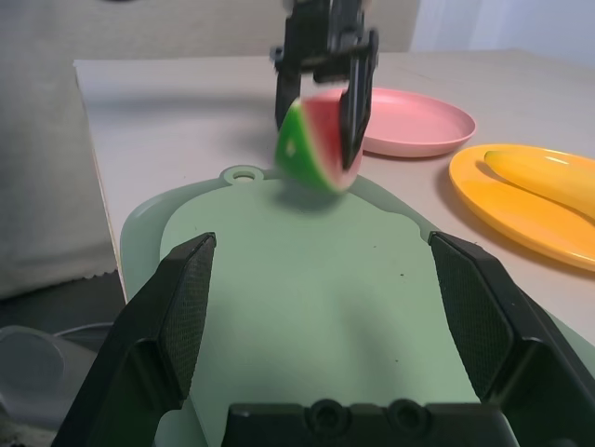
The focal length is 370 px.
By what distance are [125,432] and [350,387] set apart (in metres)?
0.119

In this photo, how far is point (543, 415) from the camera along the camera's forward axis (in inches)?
2.89

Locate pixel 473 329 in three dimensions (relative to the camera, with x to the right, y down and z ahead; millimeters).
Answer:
(47, 28, 95)

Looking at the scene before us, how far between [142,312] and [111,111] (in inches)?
16.71

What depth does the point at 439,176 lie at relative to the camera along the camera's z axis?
35.6 centimetres

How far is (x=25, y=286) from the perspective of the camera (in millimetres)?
1064

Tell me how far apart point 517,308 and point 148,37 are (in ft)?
3.336

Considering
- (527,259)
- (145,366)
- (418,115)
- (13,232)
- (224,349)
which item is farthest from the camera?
(13,232)

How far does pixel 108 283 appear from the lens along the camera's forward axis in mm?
1136

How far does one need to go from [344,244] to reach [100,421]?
20.8 cm

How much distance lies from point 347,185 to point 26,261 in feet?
3.612

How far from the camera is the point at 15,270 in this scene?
1.024 meters

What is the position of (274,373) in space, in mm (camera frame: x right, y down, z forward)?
(-8, 71, 172)

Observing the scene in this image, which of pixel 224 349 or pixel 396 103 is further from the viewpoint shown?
pixel 396 103

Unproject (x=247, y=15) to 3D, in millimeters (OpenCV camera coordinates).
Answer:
(-119, -550, 962)

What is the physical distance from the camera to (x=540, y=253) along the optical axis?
266 millimetres

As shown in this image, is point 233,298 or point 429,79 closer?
point 233,298

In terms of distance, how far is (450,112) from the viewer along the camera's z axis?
1.479 ft

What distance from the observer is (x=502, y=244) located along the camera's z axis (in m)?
0.273

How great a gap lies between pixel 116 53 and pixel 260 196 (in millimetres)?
794

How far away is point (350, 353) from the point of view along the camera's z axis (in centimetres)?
18.3

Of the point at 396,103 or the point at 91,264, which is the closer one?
the point at 396,103

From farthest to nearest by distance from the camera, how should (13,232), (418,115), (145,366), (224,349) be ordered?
(13,232)
(418,115)
(224,349)
(145,366)
